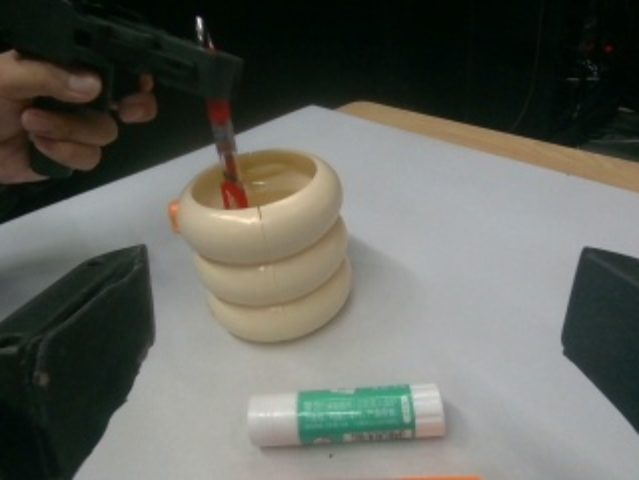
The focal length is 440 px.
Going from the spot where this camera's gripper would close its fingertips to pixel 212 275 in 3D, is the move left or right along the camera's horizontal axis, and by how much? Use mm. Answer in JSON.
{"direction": "left", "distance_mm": 70}

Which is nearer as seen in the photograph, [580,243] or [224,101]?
[224,101]

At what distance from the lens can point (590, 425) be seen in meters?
0.21

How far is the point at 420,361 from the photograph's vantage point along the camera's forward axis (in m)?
0.26

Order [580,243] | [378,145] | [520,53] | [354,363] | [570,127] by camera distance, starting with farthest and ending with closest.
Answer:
1. [570,127]
2. [520,53]
3. [378,145]
4. [580,243]
5. [354,363]

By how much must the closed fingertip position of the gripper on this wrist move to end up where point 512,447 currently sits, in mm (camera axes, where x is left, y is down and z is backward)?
(-86, 93, -97)

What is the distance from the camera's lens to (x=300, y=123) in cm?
62.2

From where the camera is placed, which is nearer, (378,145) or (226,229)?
(226,229)

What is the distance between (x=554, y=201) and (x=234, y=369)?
29.8 centimetres

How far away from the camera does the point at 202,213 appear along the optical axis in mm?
238

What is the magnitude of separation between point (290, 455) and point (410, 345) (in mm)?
96

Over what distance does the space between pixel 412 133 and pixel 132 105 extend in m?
0.40

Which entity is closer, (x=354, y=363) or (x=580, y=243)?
(x=354, y=363)

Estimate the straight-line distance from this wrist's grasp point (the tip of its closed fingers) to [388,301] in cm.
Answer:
19.8

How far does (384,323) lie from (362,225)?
11.9 centimetres

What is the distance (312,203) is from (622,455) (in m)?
0.19

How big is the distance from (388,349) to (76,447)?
0.731 feet

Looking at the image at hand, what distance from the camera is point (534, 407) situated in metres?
0.23

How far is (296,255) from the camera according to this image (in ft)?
0.81

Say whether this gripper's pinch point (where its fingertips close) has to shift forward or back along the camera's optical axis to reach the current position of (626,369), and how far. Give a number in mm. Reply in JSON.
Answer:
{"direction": "back", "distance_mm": 42}

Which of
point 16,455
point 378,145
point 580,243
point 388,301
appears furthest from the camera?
point 378,145

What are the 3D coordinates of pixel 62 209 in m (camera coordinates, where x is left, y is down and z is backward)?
(0.300, -0.036, -0.500)

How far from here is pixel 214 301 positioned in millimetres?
277

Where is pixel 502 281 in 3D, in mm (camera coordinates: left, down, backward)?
(-127, 28, -303)

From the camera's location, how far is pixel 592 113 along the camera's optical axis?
5.712 ft

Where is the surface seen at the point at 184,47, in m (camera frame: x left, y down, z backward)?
(0.071, -0.102, -0.227)

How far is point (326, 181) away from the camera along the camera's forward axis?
253 mm
